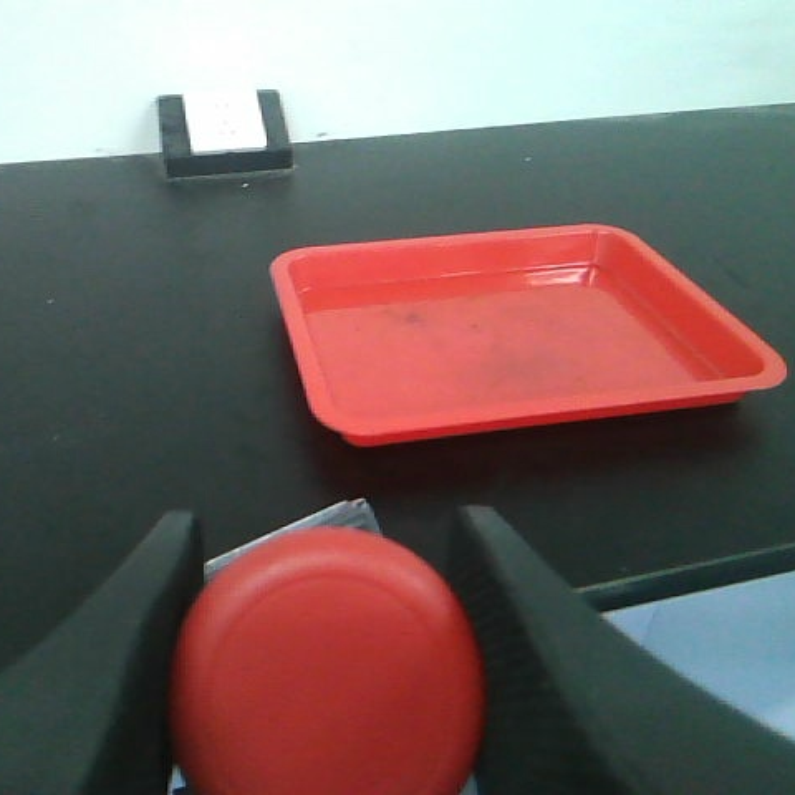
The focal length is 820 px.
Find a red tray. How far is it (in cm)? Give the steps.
Position in the image: (426, 338)
Edge pixels: (294, 352), (715, 301)
Span in pixels = √((715 − 294)² + (352 − 301)²) = 424 px
Physical span ≈ 32.8 cm
Depth = focal length × physical span ÷ span in pixels = 820 × 32.8 ÷ 424 = 63.4 cm
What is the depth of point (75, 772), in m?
0.06
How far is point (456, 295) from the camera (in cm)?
70.6
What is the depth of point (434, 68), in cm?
103.7
